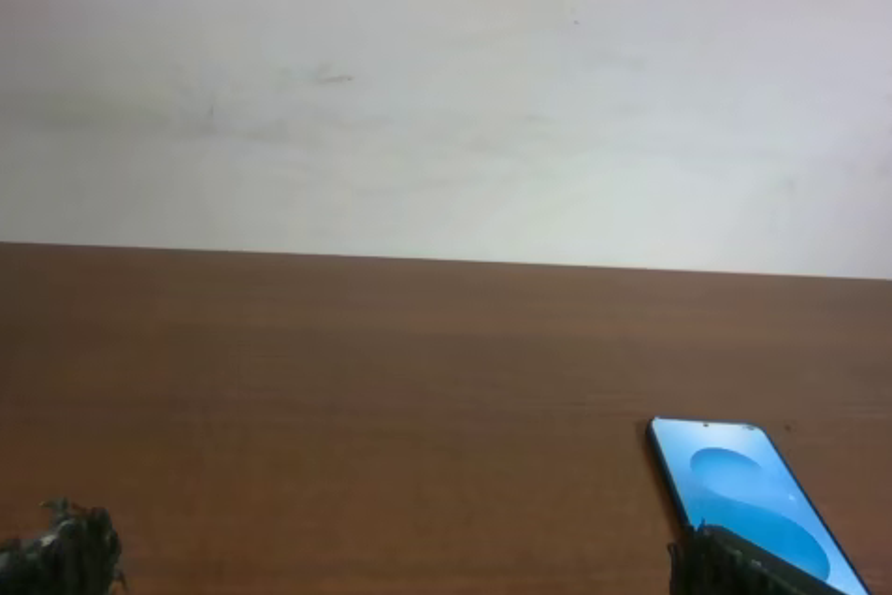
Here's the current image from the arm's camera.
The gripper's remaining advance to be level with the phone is 21 centimeters.
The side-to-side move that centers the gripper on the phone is 19 centimeters right.
